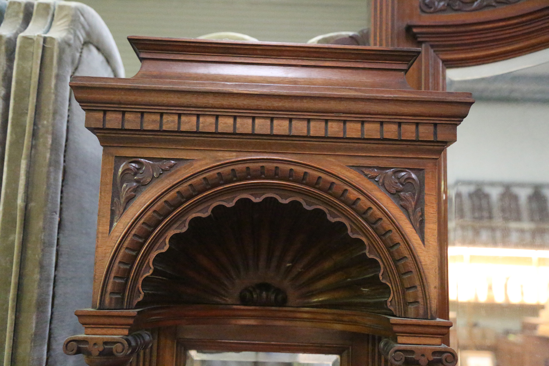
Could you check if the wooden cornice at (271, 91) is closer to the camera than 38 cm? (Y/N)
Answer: N
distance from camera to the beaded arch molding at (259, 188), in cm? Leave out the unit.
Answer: 88.7
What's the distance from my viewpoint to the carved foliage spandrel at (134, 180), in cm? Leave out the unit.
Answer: 86.3
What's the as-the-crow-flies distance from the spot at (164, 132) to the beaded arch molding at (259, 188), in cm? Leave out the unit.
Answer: 13.9
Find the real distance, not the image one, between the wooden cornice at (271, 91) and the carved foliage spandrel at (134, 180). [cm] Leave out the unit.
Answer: 20.3
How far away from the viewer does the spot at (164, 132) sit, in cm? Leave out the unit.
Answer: 86.2
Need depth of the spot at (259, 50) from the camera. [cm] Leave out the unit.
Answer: 90.6
